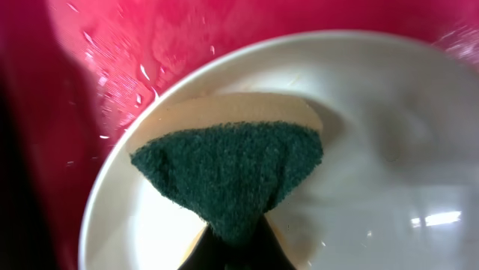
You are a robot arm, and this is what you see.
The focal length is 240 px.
Identify the sponge and give its position relative to the camera as x, y, z in centimetres, using the axes x forward, y left, z up. Answer: (7.3, 0.4, -0.9)
